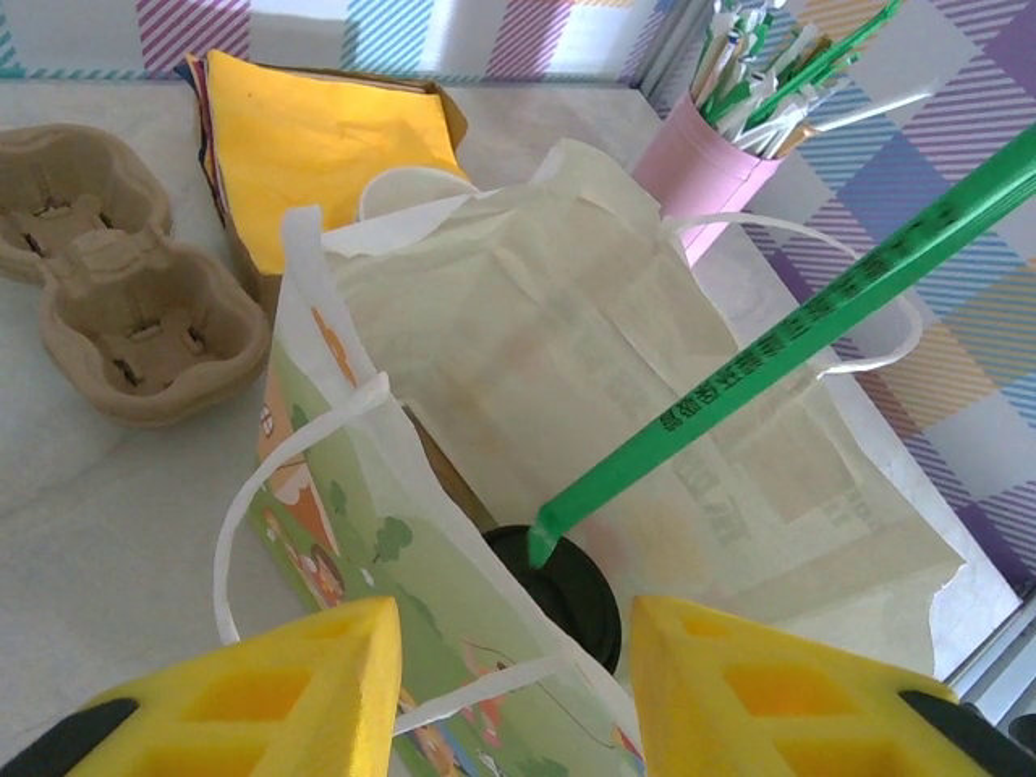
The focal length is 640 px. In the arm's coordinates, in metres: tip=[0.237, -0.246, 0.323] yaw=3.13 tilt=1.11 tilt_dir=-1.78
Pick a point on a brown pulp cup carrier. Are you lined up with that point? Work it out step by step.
Brown pulp cup carrier: pixel (152, 331)
Going straight down, the gripper lands: below the picture
Offset right in the picture ≈ -0.131 m
Offset up in the picture ≈ 0.236 m
Picture right, in the arm's axes = (cos(yaw), sin(yaw)) = (cos(3.13), sin(3.13)) = (-1.000, 0.012)
Picture up, in the arm's axes = (-sin(yaw), cos(yaw)) = (-0.012, -1.000)
Move = offset right * picture right + offset up * picture up = -0.131 * (-1.000, 0.012) + 0.236 * (-0.012, -1.000) = (0.128, -0.238) m
New position = tip + move = (0.237, -0.246) + (0.128, -0.238) = (0.365, -0.484) m
Length of the move = sqrt(0.128^2 + (-0.238)^2) = 0.270 m
Lined up (within 0.02 m)? 0.270 >= 0.02, so no
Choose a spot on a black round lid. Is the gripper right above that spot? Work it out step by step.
Black round lid: pixel (570, 590)
Going straight down, the gripper lands: below the picture
Offset right in the picture ≈ 0.100 m
Offset up in the picture ≈ 0.071 m
Picture right, in the arm's axes = (cos(yaw), sin(yaw)) = (cos(3.13), sin(3.13)) = (-1.000, 0.012)
Picture up, in the arm's axes = (-sin(yaw), cos(yaw)) = (-0.012, -1.000)
Move = offset right * picture right + offset up * picture up = 0.100 * (-1.000, 0.012) + 0.071 * (-0.012, -1.000) = (-0.101, -0.070) m
New position = tip + move = (0.237, -0.246) + (-0.101, -0.070) = (0.136, -0.316) m
Length of the move = sqrt((-0.101)^2 + (-0.070)^2) = 0.123 m
Lined up (within 0.02 m)? 0.123 >= 0.02, so no
